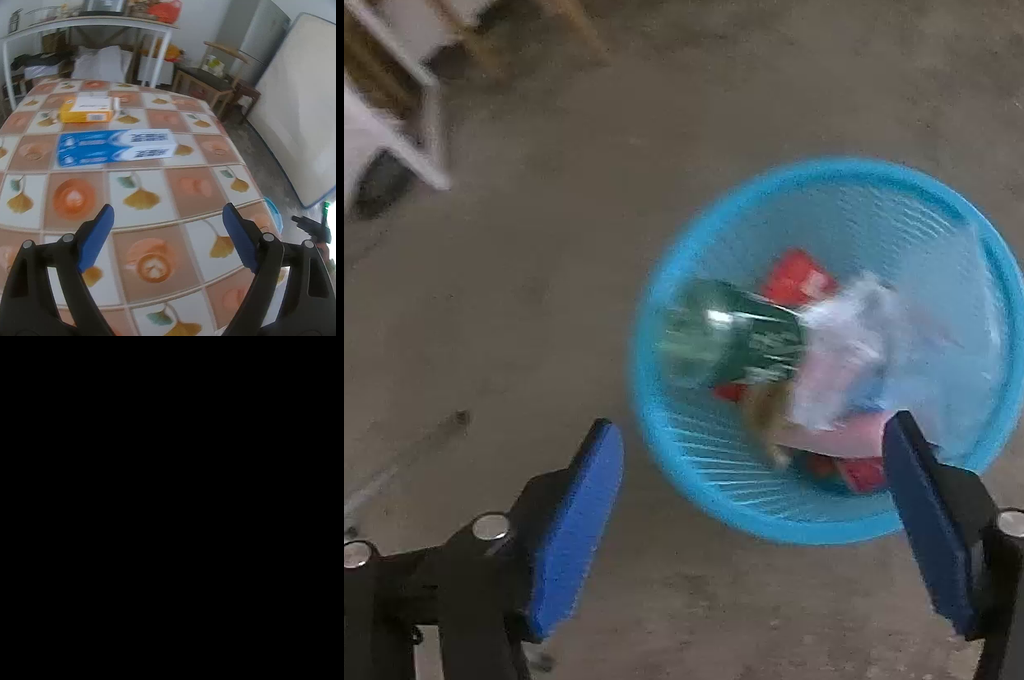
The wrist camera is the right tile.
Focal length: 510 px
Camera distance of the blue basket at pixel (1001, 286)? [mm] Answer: 254 mm
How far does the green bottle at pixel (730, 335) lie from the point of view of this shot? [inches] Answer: 11.6 in
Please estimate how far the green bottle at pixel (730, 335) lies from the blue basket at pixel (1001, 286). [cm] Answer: 16.5 cm
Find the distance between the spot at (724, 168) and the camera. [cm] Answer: 65.1 cm
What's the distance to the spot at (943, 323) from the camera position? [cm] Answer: 28.9 cm
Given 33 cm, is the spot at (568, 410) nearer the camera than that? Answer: nope
